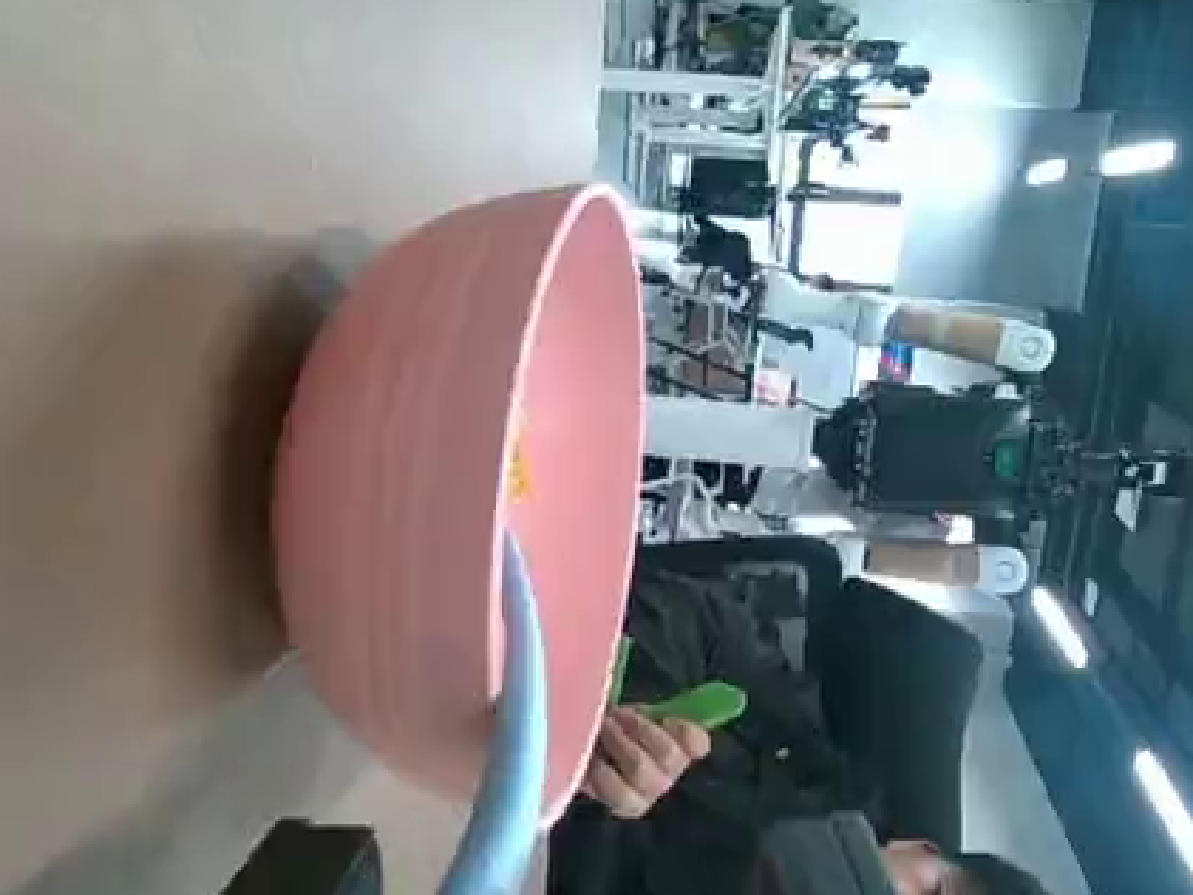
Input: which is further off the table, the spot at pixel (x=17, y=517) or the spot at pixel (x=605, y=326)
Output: The spot at pixel (x=605, y=326) is higher.
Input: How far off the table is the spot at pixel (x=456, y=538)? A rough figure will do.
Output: Its height is 0.05 m.
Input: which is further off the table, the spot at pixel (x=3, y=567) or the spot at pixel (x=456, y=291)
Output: It's the spot at pixel (x=456, y=291).
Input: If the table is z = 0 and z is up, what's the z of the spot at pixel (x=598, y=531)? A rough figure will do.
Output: It's 0.05 m up.
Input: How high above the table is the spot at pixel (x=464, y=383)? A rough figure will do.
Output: Its height is 0.05 m.
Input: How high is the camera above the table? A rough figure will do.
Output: The camera is at 0.10 m.
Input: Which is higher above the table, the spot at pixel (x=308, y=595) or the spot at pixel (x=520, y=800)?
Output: It's the spot at pixel (x=520, y=800).
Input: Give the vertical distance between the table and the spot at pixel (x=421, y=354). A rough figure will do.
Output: It's 0.04 m up.
